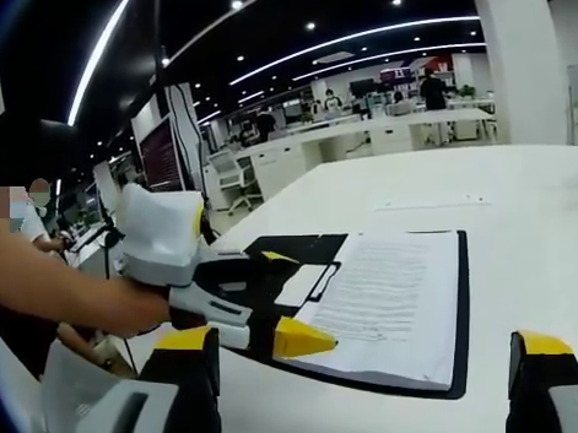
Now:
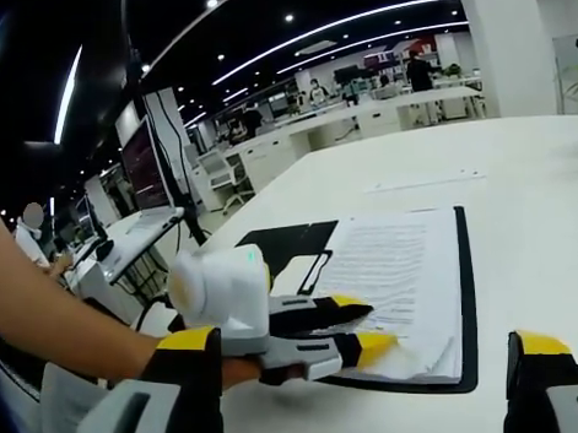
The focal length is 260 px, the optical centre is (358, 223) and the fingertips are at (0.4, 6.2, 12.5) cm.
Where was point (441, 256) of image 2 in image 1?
[441, 276]
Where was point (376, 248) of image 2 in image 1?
[381, 263]
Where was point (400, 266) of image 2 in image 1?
[403, 282]
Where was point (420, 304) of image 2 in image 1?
[419, 318]
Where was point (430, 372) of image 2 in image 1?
[426, 378]
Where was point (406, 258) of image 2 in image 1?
[409, 275]
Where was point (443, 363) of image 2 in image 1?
[438, 372]
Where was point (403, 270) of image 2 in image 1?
[405, 285]
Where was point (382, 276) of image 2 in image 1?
[385, 290]
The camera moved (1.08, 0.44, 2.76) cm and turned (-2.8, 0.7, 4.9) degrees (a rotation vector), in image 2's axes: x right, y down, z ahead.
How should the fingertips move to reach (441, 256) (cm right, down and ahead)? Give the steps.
Same point in image 1: (441, 276)
Lens distortion: small
With the camera's turn undone = (441, 276) rotated by (2.8, -0.7, -4.9) degrees = (440, 256)
Disparity in x = 440 - 441 = -1 px, too small to triangulate
Depth by eye ≈ 32.3 cm
Right of the camera ≈ 10.7 cm
Down from the camera ≈ 4.4 cm
Offset = (right, down, depth) - fingertips = (10.7, 4.4, 32.3) - (0.4, 6.2, 12.5) = (10.3, -1.8, 19.8) cm
Between the fingers? no
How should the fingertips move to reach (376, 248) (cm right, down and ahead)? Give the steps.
Same point in image 1: (381, 263)
Lens distortion: small
With the camera's turn undone = (381, 263) rotated by (2.8, -0.7, -4.9) degrees = (380, 248)
Disparity in x = 380 - 376 = 4 px, too small to triangulate
Depth by eye ≈ 38.2 cm
Right of the camera = (x - centre x) × depth / focal length = (376 - 358) × 38.2 / 260 = 2.6 cm
Down from the camera = (y - centre y) × depth / focal length = (248 - 223) × 38.2 / 260 = 3.7 cm
Offset = (right, down, depth) - fingertips = (2.6, 3.7, 38.2) - (0.4, 6.2, 12.5) = (2.2, -2.5, 25.7) cm
Between the fingers? no
